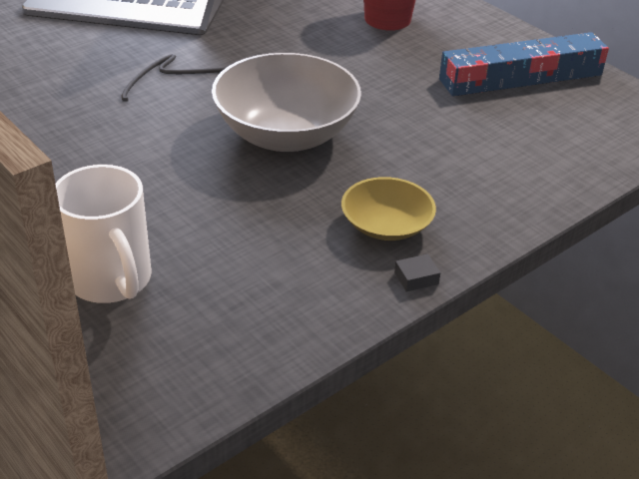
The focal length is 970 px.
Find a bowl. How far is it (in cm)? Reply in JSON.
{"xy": [286, 100], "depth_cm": 106.2}
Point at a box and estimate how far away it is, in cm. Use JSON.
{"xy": [522, 63], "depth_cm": 109.8}
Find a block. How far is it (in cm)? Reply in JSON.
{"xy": [417, 272], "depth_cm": 84.9}
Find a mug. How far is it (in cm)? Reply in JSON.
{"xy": [105, 235], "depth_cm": 78.0}
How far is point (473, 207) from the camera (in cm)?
94.5
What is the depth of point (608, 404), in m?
1.722
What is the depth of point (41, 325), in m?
0.533
